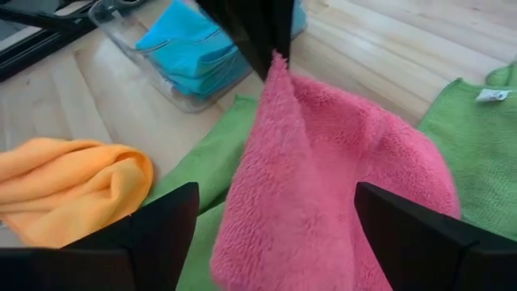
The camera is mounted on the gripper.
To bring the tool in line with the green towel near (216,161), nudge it left.
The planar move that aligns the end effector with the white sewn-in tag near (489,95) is 20.7 centimeters right and 1.6 centimeters up.
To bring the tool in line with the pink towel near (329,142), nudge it right.
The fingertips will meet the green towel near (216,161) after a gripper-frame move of 4.9 centimeters left, 4.6 centimeters down and 13.7 centimeters forward.
